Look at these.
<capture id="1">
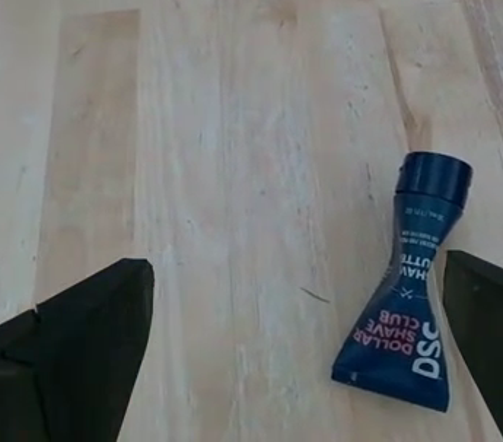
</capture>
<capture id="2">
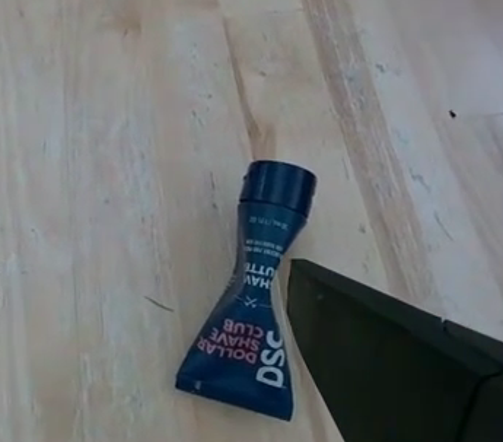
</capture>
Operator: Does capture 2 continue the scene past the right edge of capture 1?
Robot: yes
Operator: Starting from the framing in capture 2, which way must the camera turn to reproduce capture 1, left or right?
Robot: left
